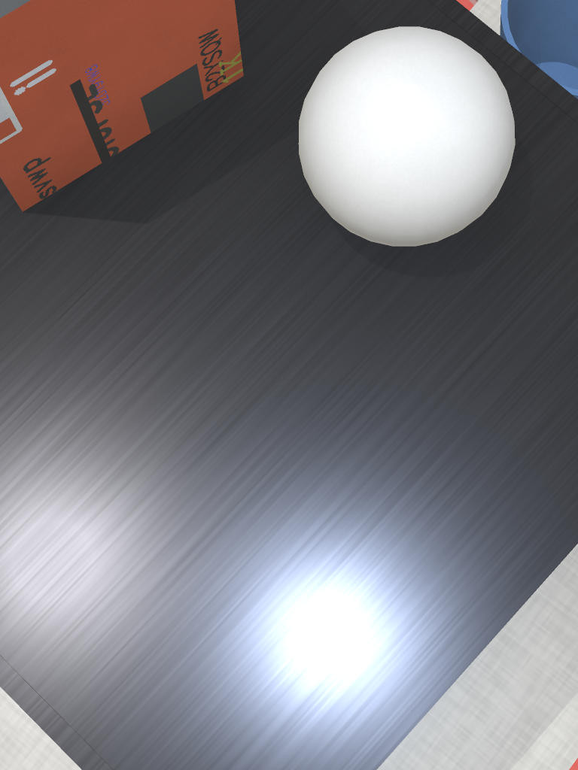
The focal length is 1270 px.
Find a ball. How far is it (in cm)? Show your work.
Position in the image: (406, 136)
Edge pixels: (406, 27), (406, 246)
Apparent size = 246 - 27 = 219 px
Actual size: about 6.5 cm
Depth = focal length * actual size / apparent size = 1270 * 6.5 / 219 = 37.7 cm
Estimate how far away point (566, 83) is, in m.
0.678
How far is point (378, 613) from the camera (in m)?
0.395
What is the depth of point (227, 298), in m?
0.418
